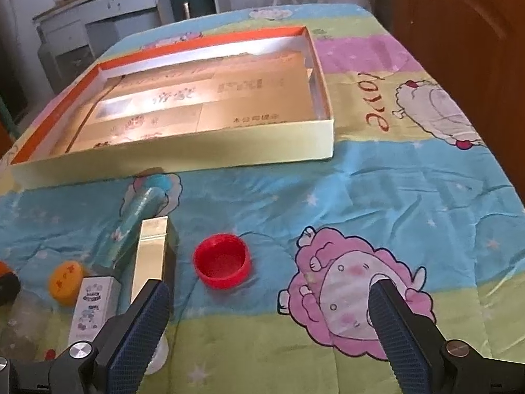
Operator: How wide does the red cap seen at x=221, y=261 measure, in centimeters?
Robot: 3.0 cm
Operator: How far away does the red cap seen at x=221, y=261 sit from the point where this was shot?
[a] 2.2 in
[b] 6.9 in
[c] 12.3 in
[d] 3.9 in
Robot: b
